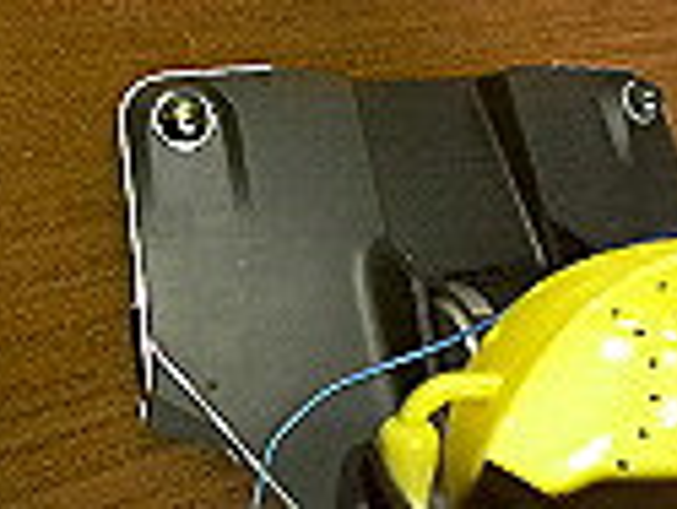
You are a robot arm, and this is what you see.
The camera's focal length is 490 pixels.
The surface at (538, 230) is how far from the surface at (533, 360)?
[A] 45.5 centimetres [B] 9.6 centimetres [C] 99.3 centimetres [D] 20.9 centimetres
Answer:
A
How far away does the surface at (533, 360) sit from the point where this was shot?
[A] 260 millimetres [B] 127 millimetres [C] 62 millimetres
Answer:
B
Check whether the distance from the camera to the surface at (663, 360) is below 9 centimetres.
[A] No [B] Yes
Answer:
A
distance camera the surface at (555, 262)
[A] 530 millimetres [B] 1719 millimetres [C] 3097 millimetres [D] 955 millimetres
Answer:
A
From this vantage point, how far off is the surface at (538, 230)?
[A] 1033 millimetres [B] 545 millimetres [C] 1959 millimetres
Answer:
B
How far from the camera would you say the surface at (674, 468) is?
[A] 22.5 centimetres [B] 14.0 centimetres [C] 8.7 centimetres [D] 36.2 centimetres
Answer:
B
